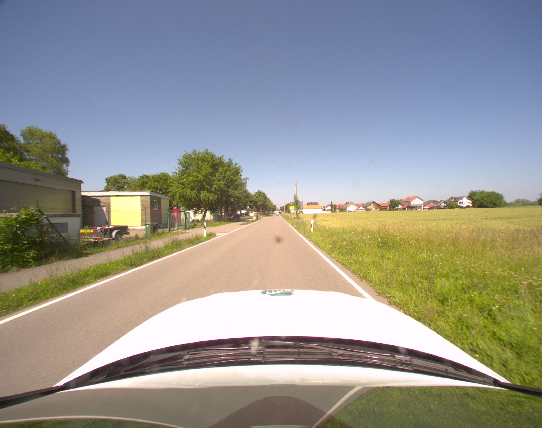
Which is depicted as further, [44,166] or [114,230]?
[44,166]

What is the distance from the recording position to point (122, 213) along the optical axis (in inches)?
792

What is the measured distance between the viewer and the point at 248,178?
58883 mm

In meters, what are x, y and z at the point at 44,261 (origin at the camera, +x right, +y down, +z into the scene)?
(-7.66, 1.60, 6.74)

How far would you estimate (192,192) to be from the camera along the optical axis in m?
33.0

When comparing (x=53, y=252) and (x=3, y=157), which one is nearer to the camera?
(x=53, y=252)

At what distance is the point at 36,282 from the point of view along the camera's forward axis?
4573 millimetres

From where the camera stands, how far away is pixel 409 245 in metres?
6.92

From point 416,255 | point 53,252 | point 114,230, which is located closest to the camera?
point 416,255

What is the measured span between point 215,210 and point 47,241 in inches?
1264

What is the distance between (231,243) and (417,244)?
8081 millimetres

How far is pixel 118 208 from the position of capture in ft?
65.6

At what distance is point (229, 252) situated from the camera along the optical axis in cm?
806

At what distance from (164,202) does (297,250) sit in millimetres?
22713

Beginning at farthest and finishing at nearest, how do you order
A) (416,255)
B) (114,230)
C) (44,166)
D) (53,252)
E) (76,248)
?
(44,166)
(114,230)
(76,248)
(53,252)
(416,255)

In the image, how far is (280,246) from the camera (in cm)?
956

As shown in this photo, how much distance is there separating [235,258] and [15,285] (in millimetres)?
5227

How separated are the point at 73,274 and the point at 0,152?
4158 cm

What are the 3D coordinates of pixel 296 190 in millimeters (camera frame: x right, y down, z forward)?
(4095, -4132, 37609)

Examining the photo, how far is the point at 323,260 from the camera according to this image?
21.8 feet

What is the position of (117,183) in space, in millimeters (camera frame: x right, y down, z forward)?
(-49066, -8922, 63235)

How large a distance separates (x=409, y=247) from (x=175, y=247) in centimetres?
933

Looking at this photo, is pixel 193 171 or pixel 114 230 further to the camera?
pixel 193 171
